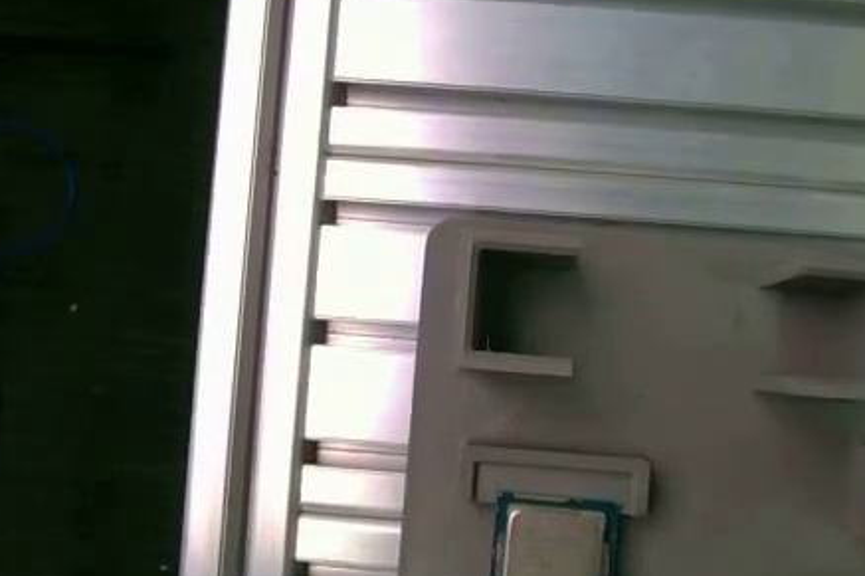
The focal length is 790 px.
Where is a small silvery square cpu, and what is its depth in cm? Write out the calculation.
Location: (553, 541)
Opposite edges: (494, 552), (616, 562)
Size in the image = sqrt((616 - 494)^2 + (562 - 552)^2) = 122 px
Real size: about 3.7 cm
Distance = focal length * real size / size in the image = 790 * 3.7 / 122 = 24.0 cm
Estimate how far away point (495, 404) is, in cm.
25.2
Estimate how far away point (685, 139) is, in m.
0.26
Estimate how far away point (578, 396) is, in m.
0.25
